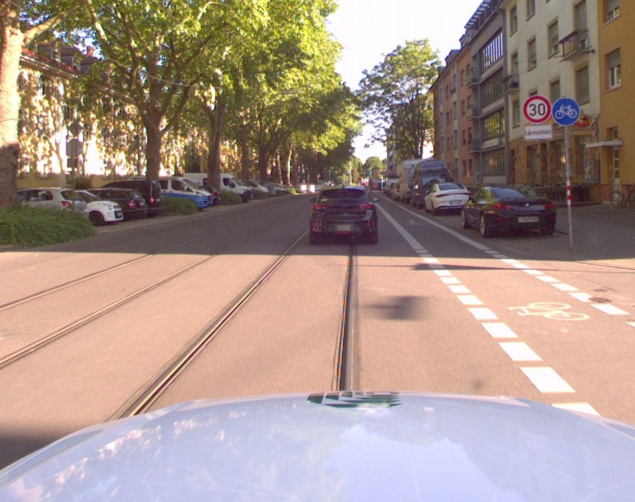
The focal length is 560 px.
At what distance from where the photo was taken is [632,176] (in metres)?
21.0

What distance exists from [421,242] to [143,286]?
7312mm

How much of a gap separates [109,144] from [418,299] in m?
50.4

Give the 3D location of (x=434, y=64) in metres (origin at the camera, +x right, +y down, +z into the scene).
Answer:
(14.88, -23.14, 67.95)

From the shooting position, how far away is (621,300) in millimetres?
7028

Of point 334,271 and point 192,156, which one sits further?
point 192,156

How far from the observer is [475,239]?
14695mm

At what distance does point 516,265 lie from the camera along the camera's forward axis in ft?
32.7

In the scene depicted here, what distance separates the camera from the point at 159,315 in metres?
6.81

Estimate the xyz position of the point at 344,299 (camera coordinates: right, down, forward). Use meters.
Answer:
(0.39, 0.60, 7.58)

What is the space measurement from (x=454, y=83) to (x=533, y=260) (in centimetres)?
4936

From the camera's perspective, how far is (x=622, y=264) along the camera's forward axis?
392 inches

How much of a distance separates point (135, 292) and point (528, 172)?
100 feet

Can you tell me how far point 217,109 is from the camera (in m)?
42.2

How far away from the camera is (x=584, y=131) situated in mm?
23406

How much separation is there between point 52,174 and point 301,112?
2826 cm

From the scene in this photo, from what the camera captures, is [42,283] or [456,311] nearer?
[456,311]

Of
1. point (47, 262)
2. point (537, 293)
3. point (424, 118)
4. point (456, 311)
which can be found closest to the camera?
point (456, 311)

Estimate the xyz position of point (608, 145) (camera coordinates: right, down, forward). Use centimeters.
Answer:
(1223, -436, 2264)

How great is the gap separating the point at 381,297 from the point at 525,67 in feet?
101

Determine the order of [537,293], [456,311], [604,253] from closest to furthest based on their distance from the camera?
1. [456,311]
2. [537,293]
3. [604,253]

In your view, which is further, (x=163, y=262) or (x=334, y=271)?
(x=163, y=262)

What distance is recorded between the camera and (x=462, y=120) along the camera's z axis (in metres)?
53.4
